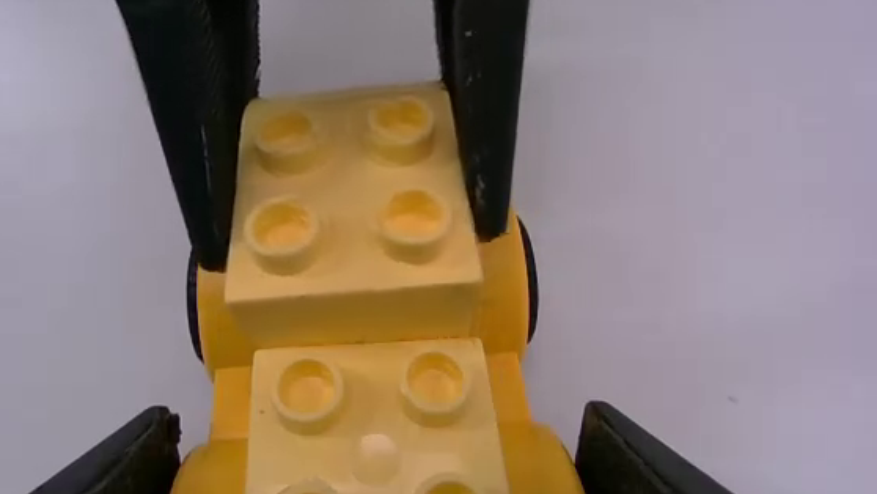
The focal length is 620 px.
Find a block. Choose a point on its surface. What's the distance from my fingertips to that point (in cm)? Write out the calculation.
Where the fingertips would meet: pixel (380, 440), depth ≈ 9.5 cm
Block: pixel (376, 475), depth ≈ 7.3 cm
Forward = object depth − fingertip depth = 7.3 − 9.5 = -2.2 cm
Right of the fingertips ≈ -0.1 cm
Down from the fingertips ≈ -0.4 cm
Distance = √(forward² + right² + down²) = √((-2.2)² + (-0.1)² + (-0.4)²) = 2.2 cm
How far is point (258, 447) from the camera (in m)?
0.076
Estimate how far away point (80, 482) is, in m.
0.069
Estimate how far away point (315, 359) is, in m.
0.081
